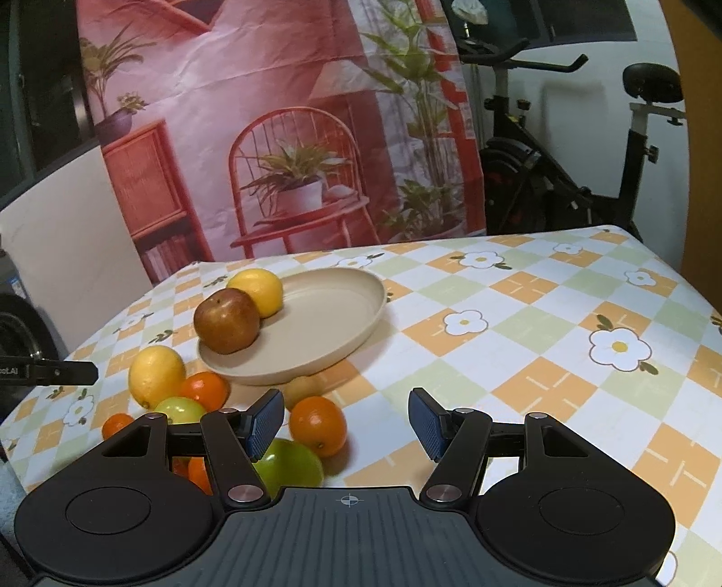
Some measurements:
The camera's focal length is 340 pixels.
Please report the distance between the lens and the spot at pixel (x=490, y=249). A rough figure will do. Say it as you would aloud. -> Forty-two centimetres
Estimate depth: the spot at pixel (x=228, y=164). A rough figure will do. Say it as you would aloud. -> Eighty-six centimetres
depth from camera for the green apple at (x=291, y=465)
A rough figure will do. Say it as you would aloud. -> Fifteen centimetres
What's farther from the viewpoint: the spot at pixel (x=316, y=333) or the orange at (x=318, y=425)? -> The spot at pixel (x=316, y=333)
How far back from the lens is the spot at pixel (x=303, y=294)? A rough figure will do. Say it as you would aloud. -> Forty centimetres
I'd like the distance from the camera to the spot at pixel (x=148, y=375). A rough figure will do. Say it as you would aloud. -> Twenty-five centimetres
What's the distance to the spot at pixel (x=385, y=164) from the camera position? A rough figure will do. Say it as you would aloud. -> One hundred four centimetres
